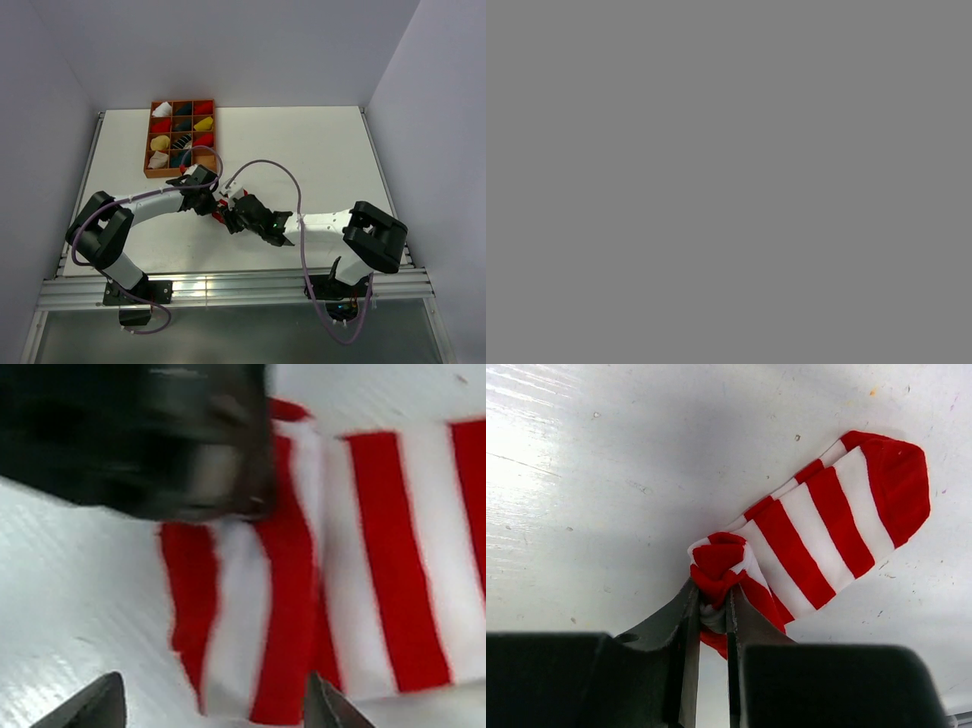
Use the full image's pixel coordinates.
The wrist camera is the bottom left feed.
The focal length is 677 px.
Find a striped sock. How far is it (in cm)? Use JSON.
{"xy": [479, 546], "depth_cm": 20.4}
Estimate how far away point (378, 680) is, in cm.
20.0
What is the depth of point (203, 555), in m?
0.200
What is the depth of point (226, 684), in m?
0.197
